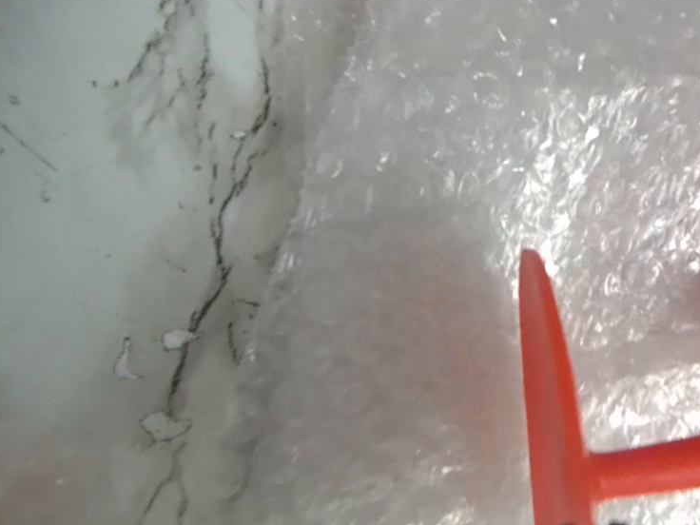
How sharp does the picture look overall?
Somewhat soft and slightly blurry

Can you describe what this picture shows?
A sheet of clear, shiny bubble wrap lies over a pale, marble-patterned surface with dark grey veins. At the lower right, a smooth red object with a thin stem joined to a flat, edge-on part extends into view.

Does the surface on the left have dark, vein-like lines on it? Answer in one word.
Yes

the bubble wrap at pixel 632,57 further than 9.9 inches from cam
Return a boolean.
False

